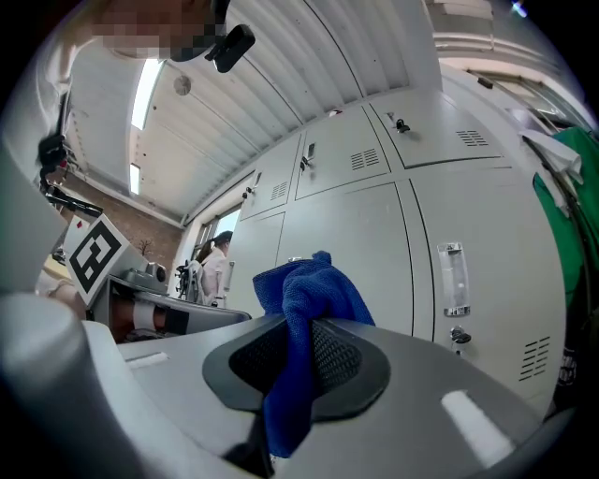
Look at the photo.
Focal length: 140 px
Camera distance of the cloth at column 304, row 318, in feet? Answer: 0.3
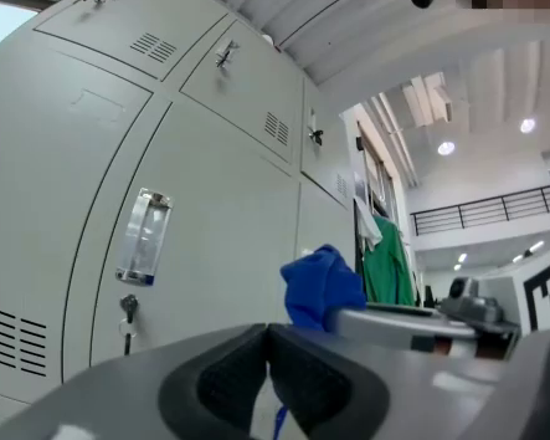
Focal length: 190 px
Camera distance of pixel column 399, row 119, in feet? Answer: 12.8
